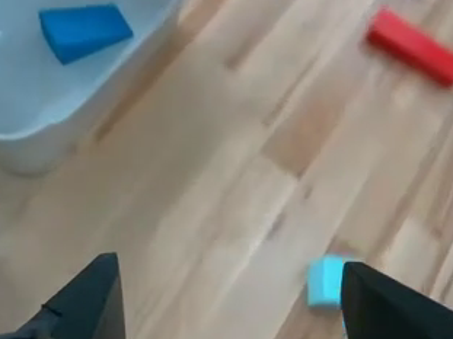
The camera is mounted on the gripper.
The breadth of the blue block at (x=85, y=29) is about 3.3 centimeters.
